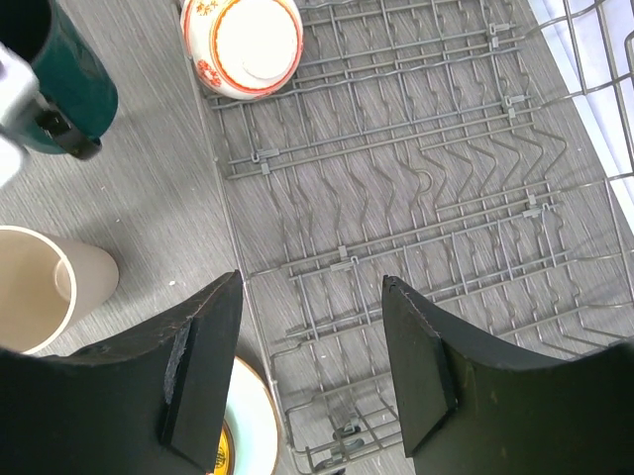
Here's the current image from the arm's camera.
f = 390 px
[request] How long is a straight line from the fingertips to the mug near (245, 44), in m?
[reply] 0.246m
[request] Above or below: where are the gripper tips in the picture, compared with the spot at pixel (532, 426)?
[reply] above
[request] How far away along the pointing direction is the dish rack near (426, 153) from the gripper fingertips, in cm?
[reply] 26.8cm
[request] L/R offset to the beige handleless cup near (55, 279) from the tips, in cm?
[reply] left: 25.1cm
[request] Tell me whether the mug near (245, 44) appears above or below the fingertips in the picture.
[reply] above
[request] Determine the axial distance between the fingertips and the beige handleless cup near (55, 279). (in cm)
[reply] 12.2cm
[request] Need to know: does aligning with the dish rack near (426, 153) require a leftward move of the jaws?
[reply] no
